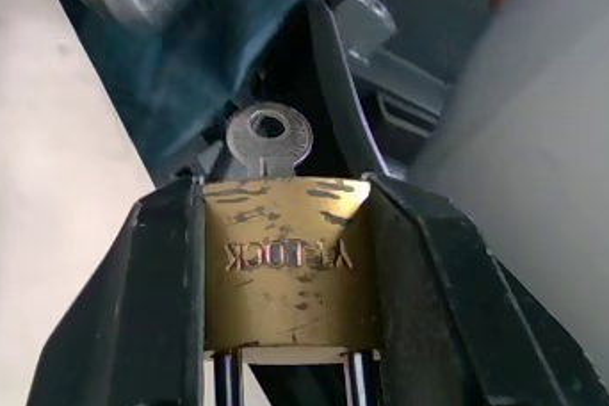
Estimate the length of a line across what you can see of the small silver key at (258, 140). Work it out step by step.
Physical span: about 1.3 cm
Edge pixels: (227, 140), (310, 140)
Span in pixels = 310 - 227 = 83 px
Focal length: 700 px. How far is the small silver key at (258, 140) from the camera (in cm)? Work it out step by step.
Distance = focal length * physical span / span in pixels = 700 * 1.3 / 83 = 11.0 cm
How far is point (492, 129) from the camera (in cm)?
27.3
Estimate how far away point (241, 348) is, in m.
0.085
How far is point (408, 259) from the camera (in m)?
0.078
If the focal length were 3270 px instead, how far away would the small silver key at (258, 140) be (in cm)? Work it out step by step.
Distance = focal length * physical span / span in pixels = 3270 * 1.3 / 83 = 51.2 cm
